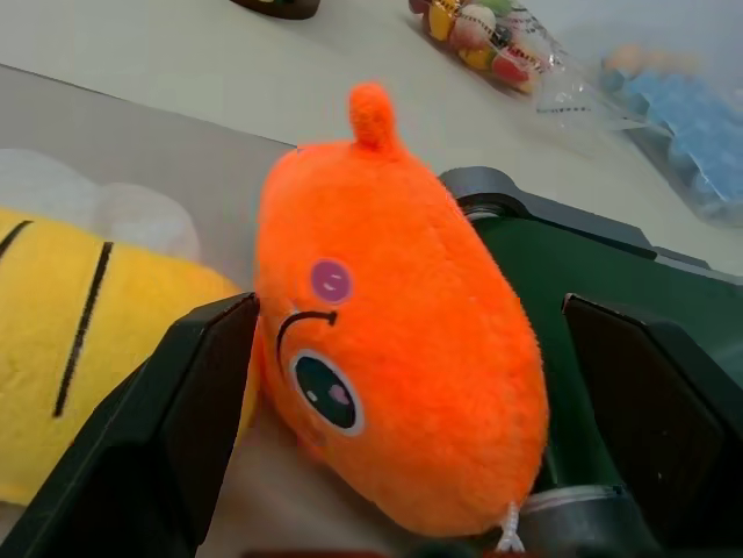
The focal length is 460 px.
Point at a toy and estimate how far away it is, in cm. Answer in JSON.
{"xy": [394, 360], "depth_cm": 8.9}
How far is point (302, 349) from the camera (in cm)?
10.2
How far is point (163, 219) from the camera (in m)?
0.148
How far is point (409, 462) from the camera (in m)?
0.087
